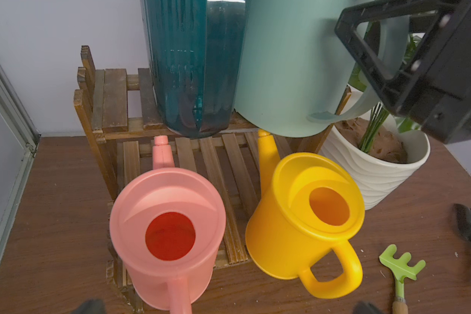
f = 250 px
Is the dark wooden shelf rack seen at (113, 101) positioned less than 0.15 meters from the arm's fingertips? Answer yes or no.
no
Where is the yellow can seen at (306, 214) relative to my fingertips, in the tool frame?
right: 0.075 meters / down: 0.062 meters / forward: 0.126 meters
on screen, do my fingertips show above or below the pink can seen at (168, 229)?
below
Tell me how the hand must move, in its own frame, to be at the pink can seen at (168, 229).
left: 0.048 meters / down: 0.061 meters / forward: 0.107 meters
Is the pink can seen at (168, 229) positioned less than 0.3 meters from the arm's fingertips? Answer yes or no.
yes
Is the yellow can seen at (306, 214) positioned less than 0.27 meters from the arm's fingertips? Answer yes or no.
yes
